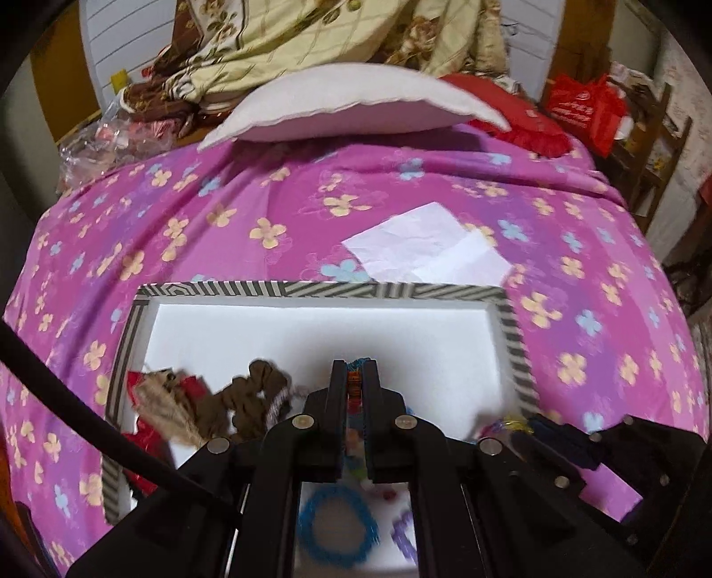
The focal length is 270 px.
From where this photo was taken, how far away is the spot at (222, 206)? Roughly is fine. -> Estimated at 11 in.
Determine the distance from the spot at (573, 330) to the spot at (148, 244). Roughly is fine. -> 20 in
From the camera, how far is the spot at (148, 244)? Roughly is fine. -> The depth is 11 in.
